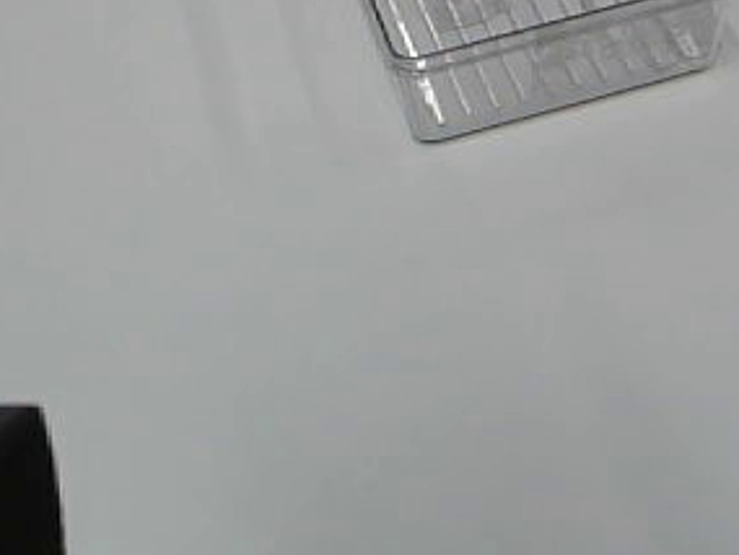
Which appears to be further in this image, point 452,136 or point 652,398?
point 452,136

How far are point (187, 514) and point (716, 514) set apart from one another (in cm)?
15.6

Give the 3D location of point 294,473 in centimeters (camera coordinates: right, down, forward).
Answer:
(-2.2, 5.9, 39.9)

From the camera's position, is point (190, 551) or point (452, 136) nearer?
point (190, 551)

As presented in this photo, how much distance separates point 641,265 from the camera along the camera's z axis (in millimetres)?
428

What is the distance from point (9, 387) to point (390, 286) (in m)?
0.13

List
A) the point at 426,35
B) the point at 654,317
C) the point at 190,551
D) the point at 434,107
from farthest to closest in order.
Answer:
1. the point at 426,35
2. the point at 434,107
3. the point at 654,317
4. the point at 190,551

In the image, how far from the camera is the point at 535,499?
38.4cm

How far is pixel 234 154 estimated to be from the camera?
47.6 centimetres

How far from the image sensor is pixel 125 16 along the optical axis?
52.6 cm

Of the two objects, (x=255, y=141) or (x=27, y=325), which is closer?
(x=27, y=325)

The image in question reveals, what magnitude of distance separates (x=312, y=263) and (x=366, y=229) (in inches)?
0.90

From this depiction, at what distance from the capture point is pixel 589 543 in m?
0.38

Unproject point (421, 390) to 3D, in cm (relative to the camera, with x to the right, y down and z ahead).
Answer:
(1.7, 3.5, 41.0)

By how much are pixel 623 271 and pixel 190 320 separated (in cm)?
14.6

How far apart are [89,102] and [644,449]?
0.25 meters

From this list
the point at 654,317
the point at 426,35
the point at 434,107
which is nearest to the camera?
the point at 654,317

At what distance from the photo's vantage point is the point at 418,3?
0.51m

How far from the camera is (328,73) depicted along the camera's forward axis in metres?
0.50

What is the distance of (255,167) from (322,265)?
0.175ft

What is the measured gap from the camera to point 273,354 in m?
0.42

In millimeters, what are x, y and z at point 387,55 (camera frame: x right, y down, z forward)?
(6, -77, 441)

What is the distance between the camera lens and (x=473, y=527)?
38.2 cm
